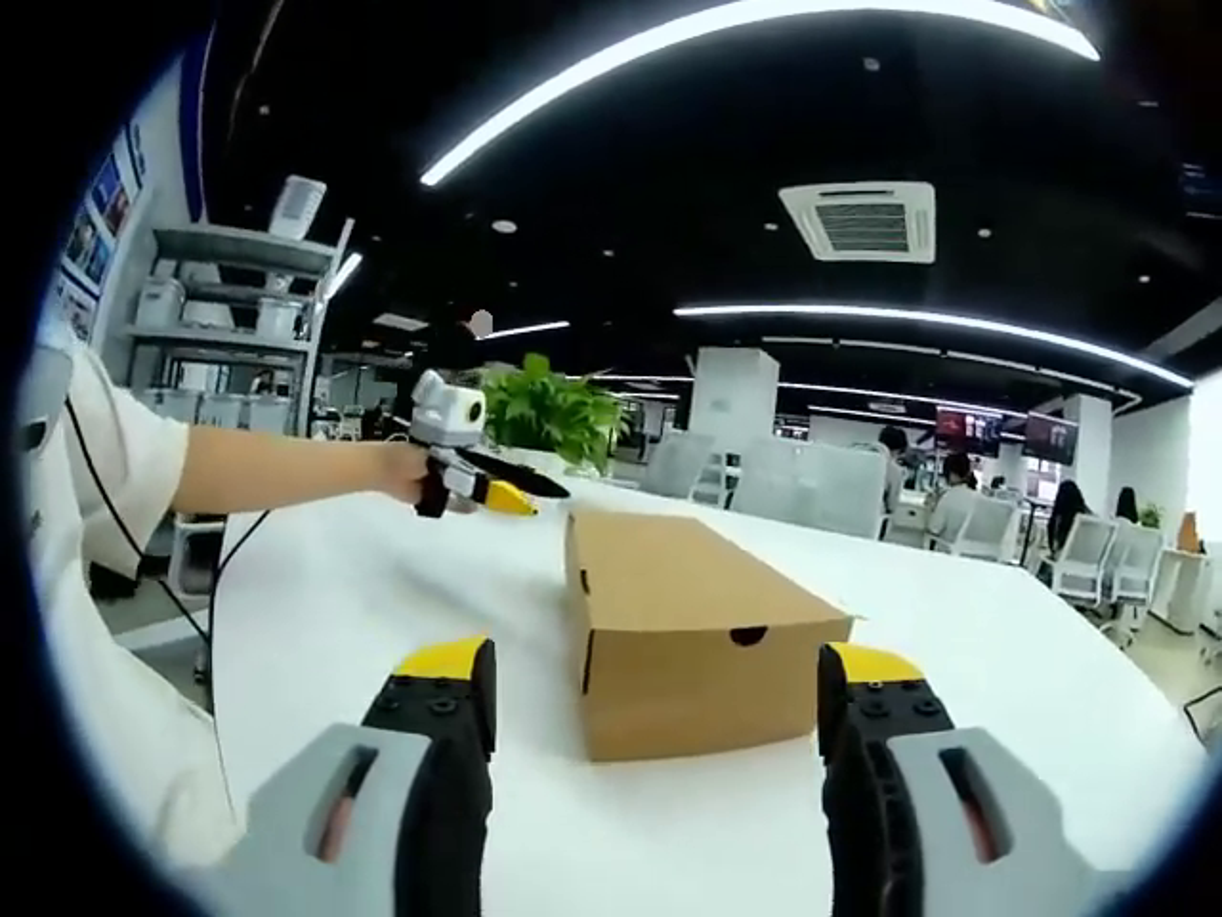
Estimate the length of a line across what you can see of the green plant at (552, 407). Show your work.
Real size ≈ 17.1 cm
Endpoints: (541, 450), (561, 374)
Size in pixels = √((561 − 541)² + (450 − 374)²) = 79 px
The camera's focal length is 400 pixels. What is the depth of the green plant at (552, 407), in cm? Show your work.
Depth = focal length × real size ÷ size in pixels = 400 × 17.1 ÷ 79 = 86.6 cm
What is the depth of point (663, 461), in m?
2.26
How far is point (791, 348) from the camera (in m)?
4.86
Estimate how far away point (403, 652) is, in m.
0.25
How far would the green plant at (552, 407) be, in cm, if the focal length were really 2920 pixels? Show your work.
Depth = focal length × real size ÷ size in pixels = 2920 × 17.1 ÷ 79 = 632.1 cm
